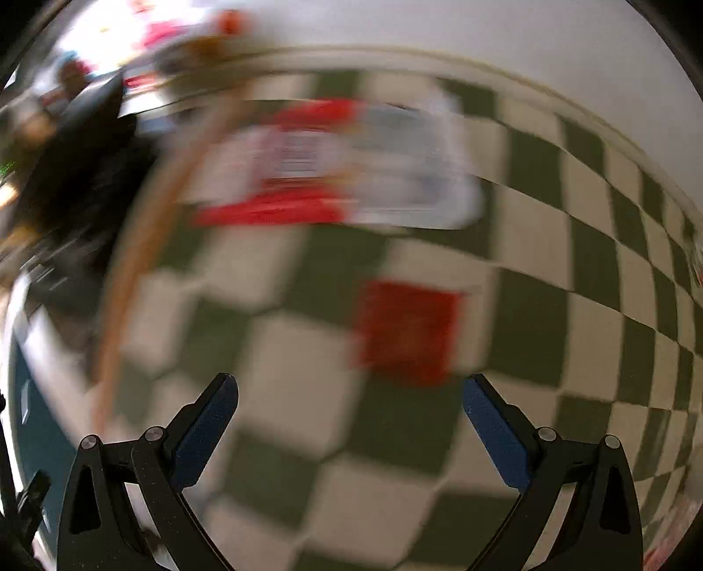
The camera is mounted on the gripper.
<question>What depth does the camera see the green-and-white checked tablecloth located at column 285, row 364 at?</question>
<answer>Somewhere near 18.8 cm.</answer>
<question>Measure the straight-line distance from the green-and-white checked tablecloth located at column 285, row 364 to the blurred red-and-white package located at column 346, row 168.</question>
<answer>Around 17.0 cm, point to point.</answer>
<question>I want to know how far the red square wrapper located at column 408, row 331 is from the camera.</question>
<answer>18.6 cm from the camera.</answer>
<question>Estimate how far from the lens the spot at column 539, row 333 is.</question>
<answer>Close to 17.7 cm.</answer>
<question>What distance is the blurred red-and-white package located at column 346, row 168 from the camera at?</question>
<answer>Looks like 22.1 cm.</answer>
